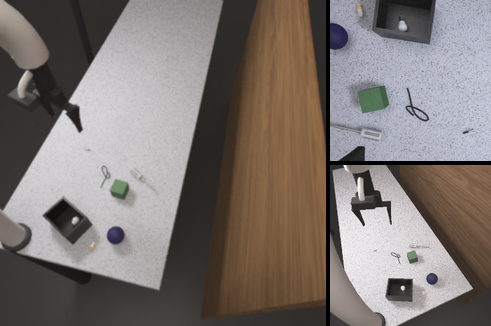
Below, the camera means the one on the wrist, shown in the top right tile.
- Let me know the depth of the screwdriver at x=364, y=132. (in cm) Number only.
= 42.5
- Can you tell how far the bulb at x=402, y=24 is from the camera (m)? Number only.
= 0.403
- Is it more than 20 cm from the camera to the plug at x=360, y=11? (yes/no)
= Yes.
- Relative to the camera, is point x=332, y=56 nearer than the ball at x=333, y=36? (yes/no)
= No.
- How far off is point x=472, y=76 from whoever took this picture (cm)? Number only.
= 41.6
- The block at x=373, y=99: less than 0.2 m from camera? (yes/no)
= No.
